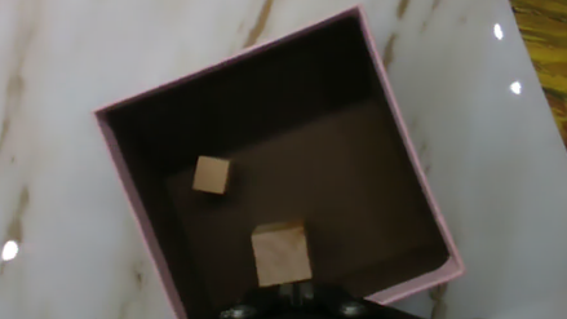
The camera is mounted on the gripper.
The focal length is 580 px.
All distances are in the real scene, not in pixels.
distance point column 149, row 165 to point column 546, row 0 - 0.258 m
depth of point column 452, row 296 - 0.363 m
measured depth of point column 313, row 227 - 0.362 m
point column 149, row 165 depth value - 0.354 m
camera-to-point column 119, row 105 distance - 0.298 m
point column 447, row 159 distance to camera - 0.357 m
